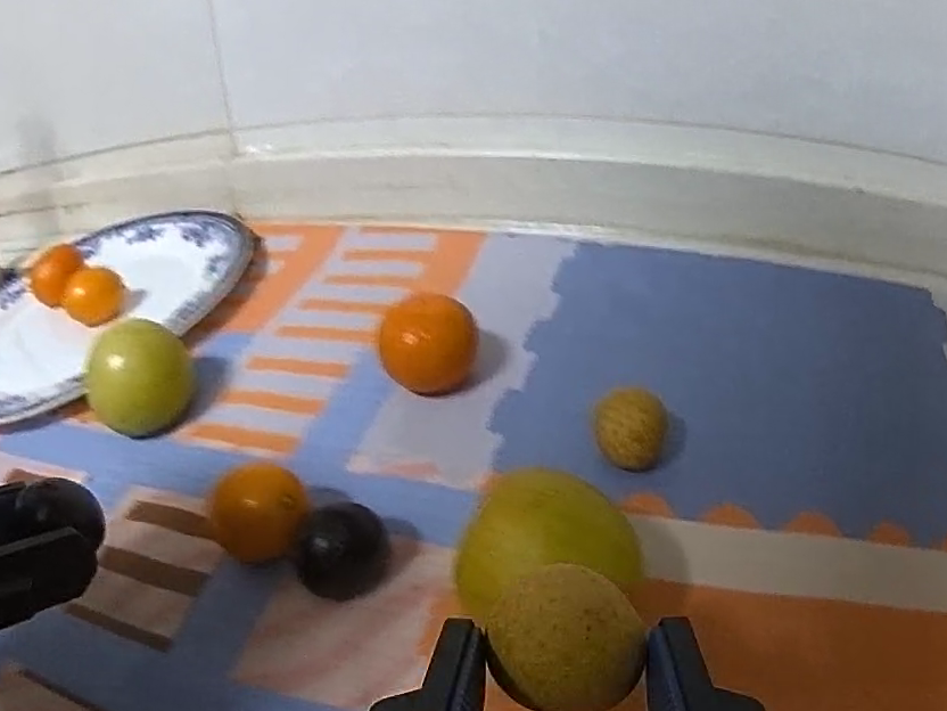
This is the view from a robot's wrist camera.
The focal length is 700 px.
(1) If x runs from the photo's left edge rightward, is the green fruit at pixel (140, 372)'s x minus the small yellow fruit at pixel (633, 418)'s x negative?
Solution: Yes
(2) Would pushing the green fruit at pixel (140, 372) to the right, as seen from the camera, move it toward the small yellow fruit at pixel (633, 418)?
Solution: Yes
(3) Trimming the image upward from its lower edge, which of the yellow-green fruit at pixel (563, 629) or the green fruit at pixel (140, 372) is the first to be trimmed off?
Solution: The yellow-green fruit
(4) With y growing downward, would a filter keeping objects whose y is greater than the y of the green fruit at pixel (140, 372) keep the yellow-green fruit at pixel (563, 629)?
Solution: Yes
